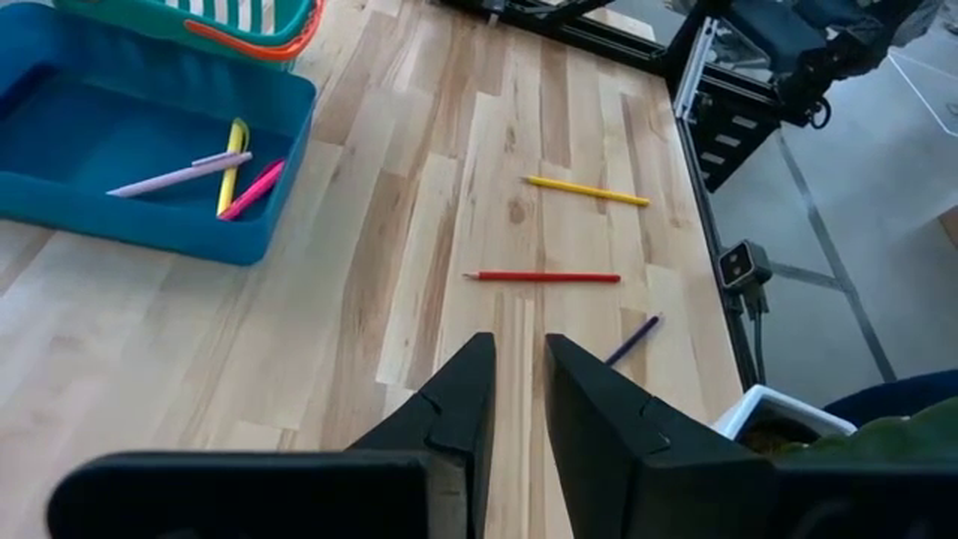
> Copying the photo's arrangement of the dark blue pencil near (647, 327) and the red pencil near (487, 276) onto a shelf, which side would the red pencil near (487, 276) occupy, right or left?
Left.
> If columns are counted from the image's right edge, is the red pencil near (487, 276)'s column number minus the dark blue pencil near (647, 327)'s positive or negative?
Positive.
